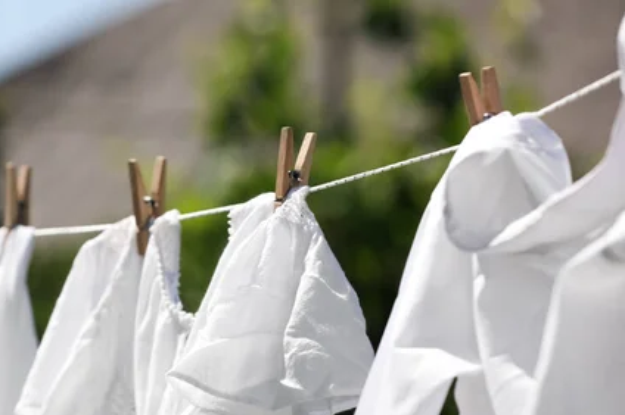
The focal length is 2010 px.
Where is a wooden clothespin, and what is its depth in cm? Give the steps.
Location: (148, 200)
Edges: (140, 253), (155, 158)
Apparent size = √((155 - 140)² + (253 - 158)²) = 96 px
Actual size ≈ 7.2 cm
Depth = focal length · actual size / apparent size = 2010 · 7.2 / 96 = 150.8 cm
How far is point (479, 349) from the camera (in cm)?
123.7
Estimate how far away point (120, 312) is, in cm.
146.6
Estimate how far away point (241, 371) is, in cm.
129.8
